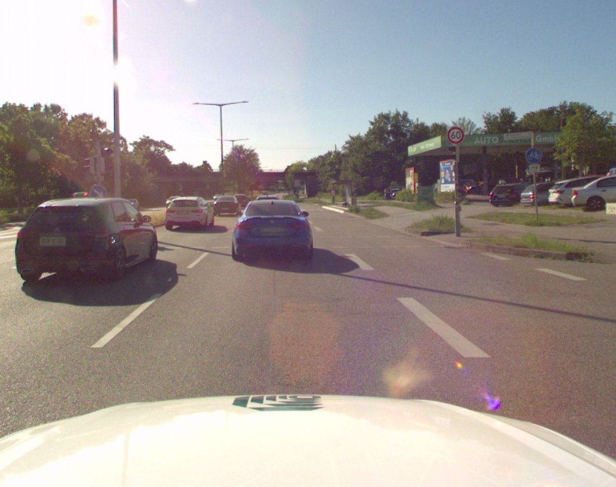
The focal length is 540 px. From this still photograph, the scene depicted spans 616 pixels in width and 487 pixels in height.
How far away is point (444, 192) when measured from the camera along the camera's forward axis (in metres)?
46.5

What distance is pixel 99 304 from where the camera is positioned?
7.63 metres

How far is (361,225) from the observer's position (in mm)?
27027

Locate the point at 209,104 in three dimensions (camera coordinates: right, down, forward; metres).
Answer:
(-11.70, -15.82, 60.46)

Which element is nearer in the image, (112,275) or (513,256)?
(112,275)

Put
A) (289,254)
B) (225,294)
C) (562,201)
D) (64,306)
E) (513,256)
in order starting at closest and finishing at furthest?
(64,306)
(225,294)
(289,254)
(513,256)
(562,201)

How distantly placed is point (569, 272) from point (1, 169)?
147 ft

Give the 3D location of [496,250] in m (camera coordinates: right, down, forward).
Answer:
(4.69, 0.13, 14.11)

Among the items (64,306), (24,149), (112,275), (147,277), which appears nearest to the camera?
(64,306)

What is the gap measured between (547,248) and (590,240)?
302 centimetres

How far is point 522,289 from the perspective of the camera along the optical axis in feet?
28.9

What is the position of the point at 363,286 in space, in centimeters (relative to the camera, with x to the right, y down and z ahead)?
(85, 67, 912)

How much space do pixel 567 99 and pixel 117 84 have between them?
73.8m

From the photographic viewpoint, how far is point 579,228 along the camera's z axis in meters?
18.8

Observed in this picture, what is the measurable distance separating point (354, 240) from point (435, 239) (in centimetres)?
286

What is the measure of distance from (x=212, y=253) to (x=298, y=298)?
6.65 metres

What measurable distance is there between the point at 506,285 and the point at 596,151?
76.5 ft

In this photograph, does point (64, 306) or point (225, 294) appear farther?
point (225, 294)

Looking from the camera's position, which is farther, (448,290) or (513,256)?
(513,256)

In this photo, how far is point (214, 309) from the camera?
7.42 meters

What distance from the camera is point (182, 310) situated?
7197 mm

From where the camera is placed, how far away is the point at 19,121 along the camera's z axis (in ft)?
162

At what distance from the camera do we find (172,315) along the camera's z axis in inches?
277
